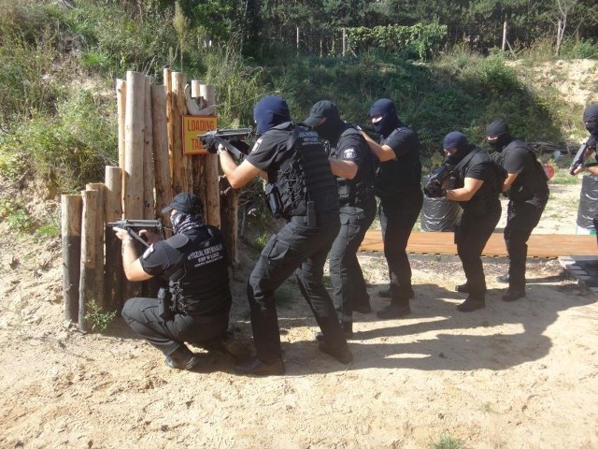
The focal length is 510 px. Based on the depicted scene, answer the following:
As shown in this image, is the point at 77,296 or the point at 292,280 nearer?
the point at 77,296

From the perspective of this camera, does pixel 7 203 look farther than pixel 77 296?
Yes

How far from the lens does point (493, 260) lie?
6.82 m

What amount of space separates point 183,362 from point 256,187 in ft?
11.0

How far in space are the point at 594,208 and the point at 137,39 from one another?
755cm

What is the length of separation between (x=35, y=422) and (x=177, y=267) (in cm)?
131

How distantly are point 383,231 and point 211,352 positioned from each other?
207cm

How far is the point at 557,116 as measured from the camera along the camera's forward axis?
52.5 feet

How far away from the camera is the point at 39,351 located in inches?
158

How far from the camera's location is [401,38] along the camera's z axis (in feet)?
64.7

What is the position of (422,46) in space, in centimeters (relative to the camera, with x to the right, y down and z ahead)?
(453, -651, 1866)

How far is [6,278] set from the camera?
4738 millimetres

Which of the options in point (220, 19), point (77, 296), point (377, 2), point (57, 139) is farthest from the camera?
point (377, 2)

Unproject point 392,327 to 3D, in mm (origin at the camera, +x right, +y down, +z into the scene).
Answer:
(889, 978, 4832)

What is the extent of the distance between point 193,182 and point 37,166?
1.73 metres

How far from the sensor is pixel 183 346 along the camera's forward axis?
3.87 meters

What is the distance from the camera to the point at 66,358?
13.0 feet

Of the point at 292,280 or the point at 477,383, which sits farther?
the point at 292,280

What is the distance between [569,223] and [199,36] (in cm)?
787

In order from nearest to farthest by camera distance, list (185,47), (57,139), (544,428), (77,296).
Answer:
(544,428) → (77,296) → (57,139) → (185,47)

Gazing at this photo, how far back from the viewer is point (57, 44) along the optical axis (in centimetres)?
793

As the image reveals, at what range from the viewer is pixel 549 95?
16547mm

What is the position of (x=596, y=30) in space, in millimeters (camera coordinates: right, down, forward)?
(12456, -8115, 21359)
